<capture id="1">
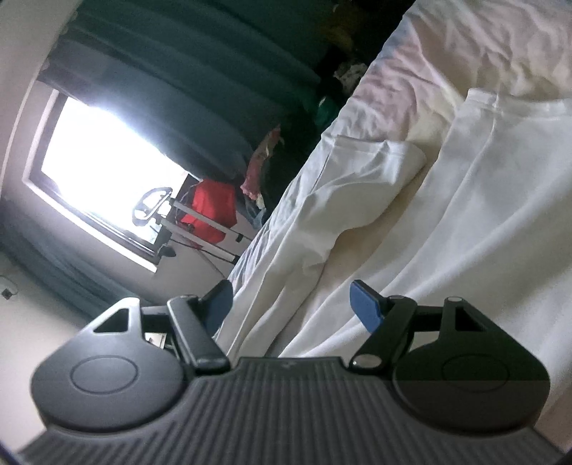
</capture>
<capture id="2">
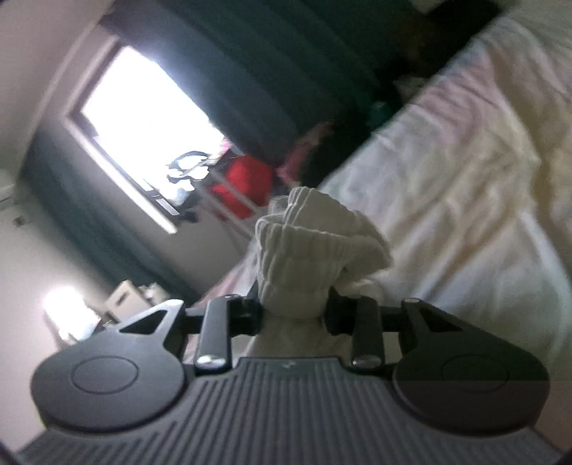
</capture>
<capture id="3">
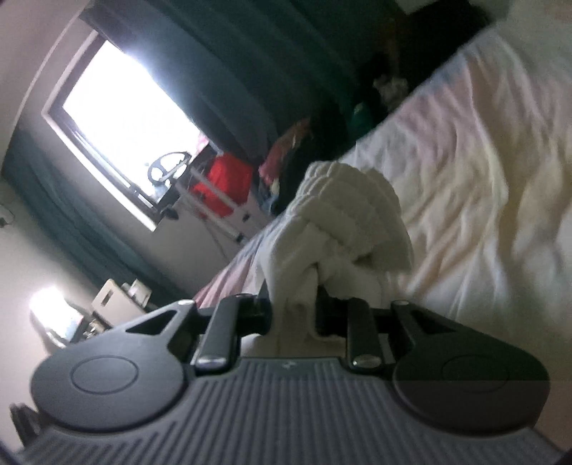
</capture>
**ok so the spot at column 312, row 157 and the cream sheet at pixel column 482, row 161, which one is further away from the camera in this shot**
the spot at column 312, row 157

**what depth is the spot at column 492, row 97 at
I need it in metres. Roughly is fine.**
0.4 m

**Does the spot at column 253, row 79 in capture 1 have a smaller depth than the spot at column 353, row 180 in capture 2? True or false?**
false

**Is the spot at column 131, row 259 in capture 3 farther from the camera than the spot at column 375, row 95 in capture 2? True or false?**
true

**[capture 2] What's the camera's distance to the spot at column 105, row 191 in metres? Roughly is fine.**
1.7 m

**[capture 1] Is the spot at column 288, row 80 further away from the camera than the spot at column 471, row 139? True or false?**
true

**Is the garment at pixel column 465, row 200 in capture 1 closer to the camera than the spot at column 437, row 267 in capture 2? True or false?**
true

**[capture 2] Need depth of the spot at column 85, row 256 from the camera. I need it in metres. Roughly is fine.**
1.8 m

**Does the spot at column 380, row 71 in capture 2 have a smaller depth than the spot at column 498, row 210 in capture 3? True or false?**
false

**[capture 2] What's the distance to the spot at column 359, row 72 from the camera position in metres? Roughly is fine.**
1.4 m

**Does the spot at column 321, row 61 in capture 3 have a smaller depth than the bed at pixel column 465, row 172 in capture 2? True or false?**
false

